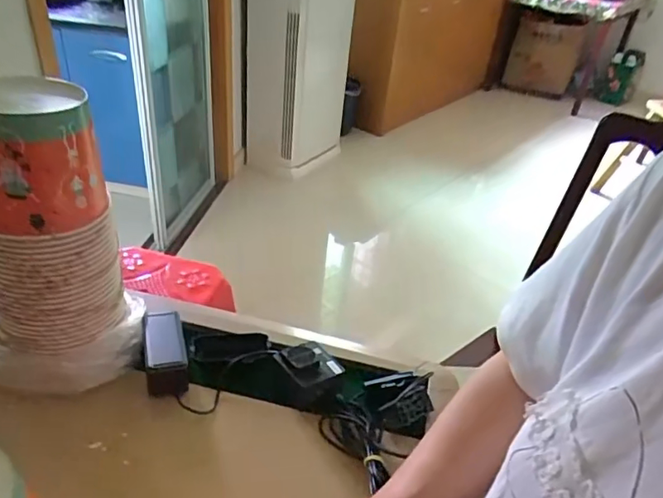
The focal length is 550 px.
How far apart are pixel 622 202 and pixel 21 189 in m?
0.558

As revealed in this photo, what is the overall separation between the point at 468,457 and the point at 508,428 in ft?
0.131

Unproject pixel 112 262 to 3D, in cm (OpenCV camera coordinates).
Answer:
(-28.3, 1.8, 68.6)

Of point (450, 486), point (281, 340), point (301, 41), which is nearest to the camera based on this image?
point (450, 486)

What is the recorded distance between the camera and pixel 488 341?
137.0 centimetres

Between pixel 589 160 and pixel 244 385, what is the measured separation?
0.950 metres

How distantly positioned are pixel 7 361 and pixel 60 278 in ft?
0.486

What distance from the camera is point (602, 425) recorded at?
281 millimetres

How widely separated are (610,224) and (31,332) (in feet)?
2.055

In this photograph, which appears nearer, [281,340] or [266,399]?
[266,399]

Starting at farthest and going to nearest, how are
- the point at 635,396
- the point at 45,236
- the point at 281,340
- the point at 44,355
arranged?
the point at 281,340
the point at 44,355
the point at 45,236
the point at 635,396

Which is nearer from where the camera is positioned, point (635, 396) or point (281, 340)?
point (635, 396)

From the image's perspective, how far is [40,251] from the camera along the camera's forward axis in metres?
0.597

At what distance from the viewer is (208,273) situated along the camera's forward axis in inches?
47.55

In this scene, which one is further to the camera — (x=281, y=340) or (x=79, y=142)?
(x=281, y=340)

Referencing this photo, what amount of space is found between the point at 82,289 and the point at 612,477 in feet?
1.933

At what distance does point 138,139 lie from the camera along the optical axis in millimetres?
2573

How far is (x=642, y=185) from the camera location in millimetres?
325

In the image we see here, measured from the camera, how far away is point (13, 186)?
56.9cm

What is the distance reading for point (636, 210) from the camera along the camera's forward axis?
32.2 cm

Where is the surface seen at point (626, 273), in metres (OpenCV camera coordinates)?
(0.164, 0.015, 0.319)

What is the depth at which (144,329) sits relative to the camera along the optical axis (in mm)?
744

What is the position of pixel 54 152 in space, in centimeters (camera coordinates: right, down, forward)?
(-30.4, -10.4, 58.7)
